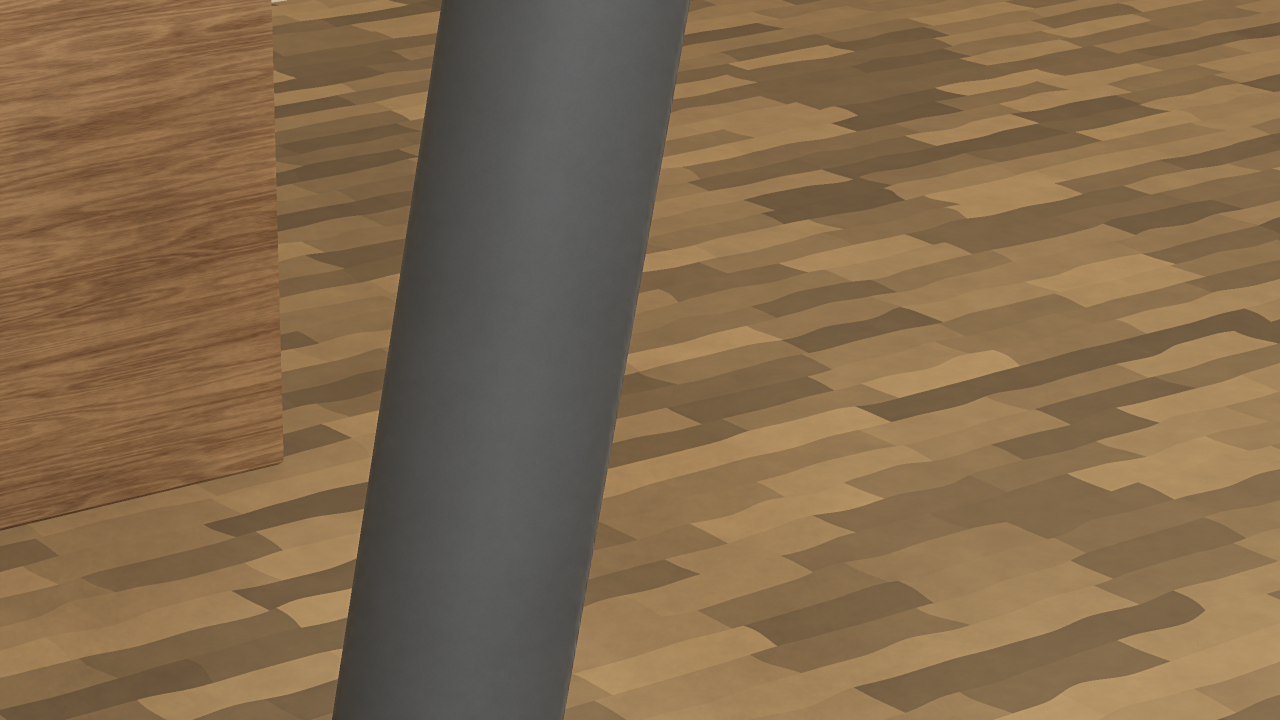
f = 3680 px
Check whether the distance from the camera to the point at (413,158) exceeds 2000 mm.
Yes.
Quick one: how much further out is the point at (1271,17) than the point at (416,515)? [millimeters] Tell me briefly.
Around 4852 mm, I think.
For this image, determine the depth of the point at (557,216). [millimeters] Tell me briefly.
Looks like 1006 mm.
Estimate the distance that separates the point at (530,172) and the point at (677,340). [millimeters] Tell me briefly.
Best guess: 3331 mm.
If I drew a straight line from the point at (479,310) to the point at (557,216), how long would it be? [millimeters] Tell me briefly.
35 mm
